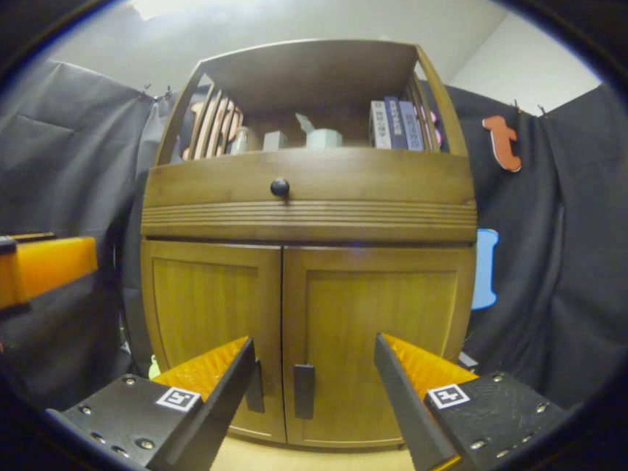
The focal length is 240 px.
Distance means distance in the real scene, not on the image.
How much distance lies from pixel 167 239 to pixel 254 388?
0.978 ft

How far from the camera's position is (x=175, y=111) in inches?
15.19

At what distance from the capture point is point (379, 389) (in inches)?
10.47

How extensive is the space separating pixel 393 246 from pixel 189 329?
1.100 ft

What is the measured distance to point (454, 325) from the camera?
25.7 centimetres

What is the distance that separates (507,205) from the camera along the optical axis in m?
0.611

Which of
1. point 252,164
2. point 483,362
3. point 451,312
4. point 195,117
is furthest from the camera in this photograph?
point 195,117

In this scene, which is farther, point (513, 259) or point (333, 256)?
point (513, 259)

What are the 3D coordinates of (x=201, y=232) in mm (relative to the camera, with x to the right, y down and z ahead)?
(-160, -5, 306)

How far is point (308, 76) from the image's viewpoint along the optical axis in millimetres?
554

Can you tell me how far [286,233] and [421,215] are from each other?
0.174 m

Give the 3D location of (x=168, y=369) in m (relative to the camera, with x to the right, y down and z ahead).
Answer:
(-0.272, 0.279, 0.303)

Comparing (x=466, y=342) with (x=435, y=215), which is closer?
(x=435, y=215)

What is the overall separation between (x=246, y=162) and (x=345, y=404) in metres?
0.443

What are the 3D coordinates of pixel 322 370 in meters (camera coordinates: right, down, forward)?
(0.013, 0.215, 0.280)

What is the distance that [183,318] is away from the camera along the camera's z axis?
1.002ft

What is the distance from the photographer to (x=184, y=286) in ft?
1.012

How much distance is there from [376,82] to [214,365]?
2.625 ft

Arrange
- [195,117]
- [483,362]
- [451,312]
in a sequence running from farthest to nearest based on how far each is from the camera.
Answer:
[195,117], [483,362], [451,312]

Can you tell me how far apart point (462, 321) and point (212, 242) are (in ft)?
1.242

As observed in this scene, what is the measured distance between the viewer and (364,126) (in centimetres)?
66.3

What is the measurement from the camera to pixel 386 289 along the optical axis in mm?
277
